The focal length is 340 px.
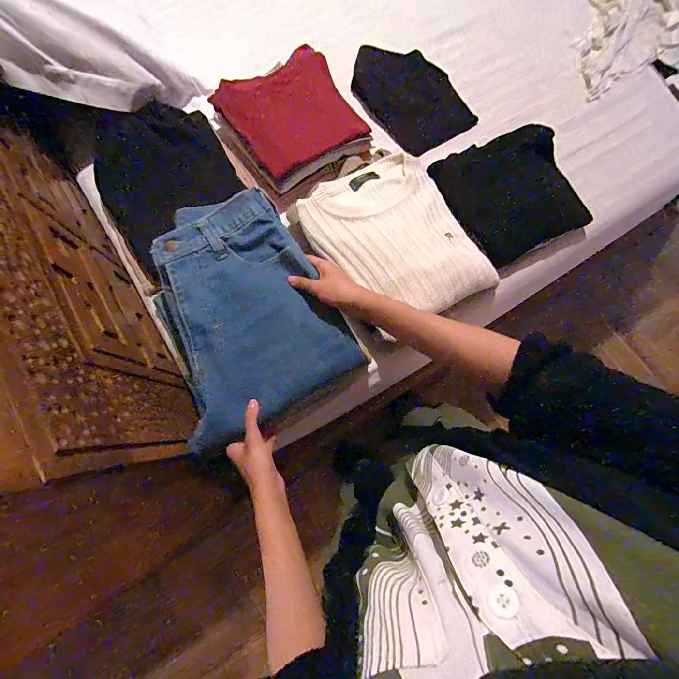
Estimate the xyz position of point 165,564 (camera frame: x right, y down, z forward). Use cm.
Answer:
(-17.0, 22.0, 33.6)

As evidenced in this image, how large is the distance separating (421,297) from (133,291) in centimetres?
50.4

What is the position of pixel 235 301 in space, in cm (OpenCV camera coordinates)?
(-14.1, -5.1, 46.7)

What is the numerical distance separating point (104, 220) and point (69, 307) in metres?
0.329

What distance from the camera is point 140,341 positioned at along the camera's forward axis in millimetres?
545

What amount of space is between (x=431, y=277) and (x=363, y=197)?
176 millimetres

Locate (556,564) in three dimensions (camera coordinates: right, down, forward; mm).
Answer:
(106, 109, 168)

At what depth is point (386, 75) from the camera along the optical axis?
0.727 m

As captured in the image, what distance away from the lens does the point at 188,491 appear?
388 mm

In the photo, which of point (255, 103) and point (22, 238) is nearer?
point (22, 238)

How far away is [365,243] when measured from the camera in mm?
536

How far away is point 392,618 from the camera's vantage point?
0.199m

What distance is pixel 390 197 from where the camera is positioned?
0.565 meters

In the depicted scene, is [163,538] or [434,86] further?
[434,86]

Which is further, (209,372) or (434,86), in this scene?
(434,86)

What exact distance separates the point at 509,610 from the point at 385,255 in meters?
0.443

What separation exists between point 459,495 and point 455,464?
0.90 inches

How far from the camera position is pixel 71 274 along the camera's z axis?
1.453 feet

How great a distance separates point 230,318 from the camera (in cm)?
46.2

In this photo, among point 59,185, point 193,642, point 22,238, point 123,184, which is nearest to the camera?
point 193,642

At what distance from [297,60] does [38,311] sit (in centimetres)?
62.5

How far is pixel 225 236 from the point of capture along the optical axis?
1.547ft

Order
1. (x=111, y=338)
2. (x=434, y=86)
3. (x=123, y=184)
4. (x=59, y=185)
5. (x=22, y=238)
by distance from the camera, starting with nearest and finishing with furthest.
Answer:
(x=22, y=238) < (x=111, y=338) < (x=59, y=185) < (x=123, y=184) < (x=434, y=86)
